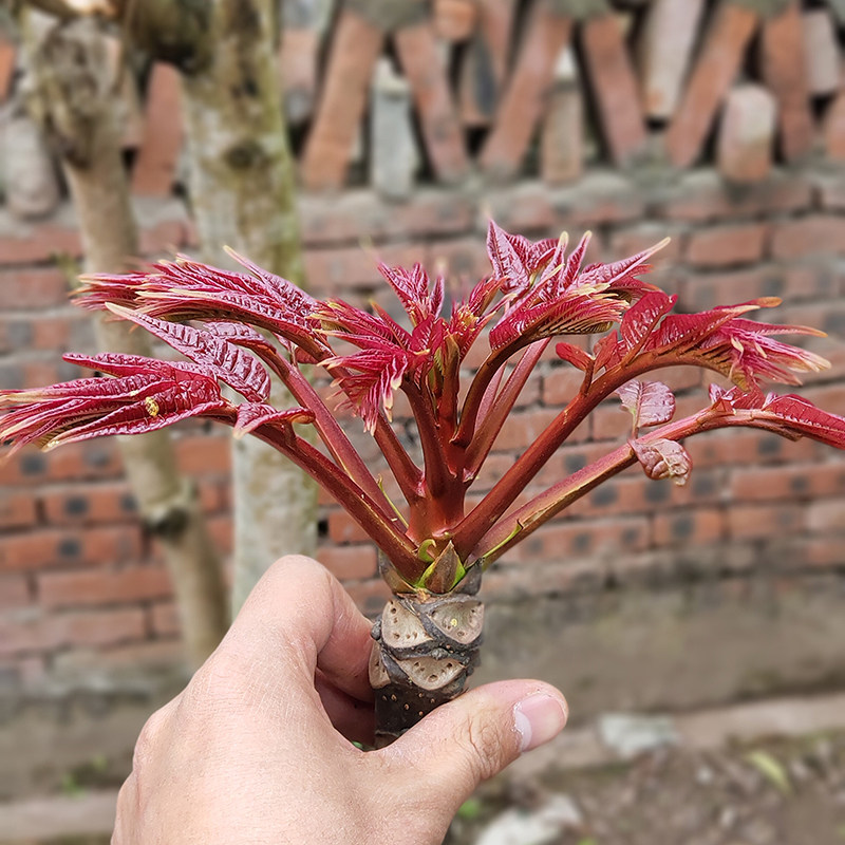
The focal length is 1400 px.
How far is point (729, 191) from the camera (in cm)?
192.9
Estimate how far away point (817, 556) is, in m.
2.126
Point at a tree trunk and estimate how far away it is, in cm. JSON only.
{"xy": [110, 249], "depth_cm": 152.4}
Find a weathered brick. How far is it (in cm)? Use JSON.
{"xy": [341, 101], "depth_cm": 183.4}
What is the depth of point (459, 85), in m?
1.877
